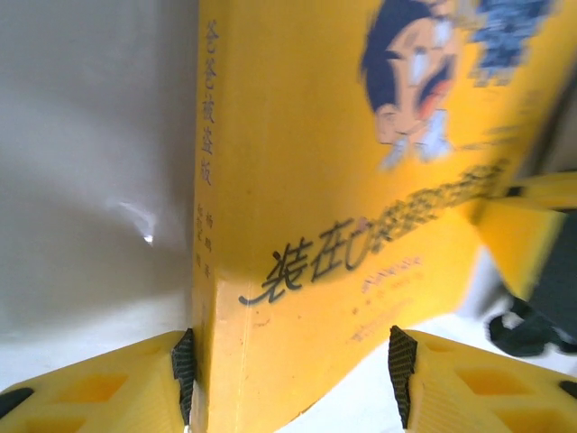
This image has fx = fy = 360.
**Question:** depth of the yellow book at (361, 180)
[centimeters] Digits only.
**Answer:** 9.2

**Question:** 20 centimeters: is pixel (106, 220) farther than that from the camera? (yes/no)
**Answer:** No.

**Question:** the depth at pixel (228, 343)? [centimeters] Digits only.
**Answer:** 8.4

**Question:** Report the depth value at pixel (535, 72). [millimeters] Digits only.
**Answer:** 140

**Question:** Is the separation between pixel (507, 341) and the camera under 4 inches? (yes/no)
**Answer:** No.

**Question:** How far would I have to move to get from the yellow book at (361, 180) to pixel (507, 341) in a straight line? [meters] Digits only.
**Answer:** 0.215

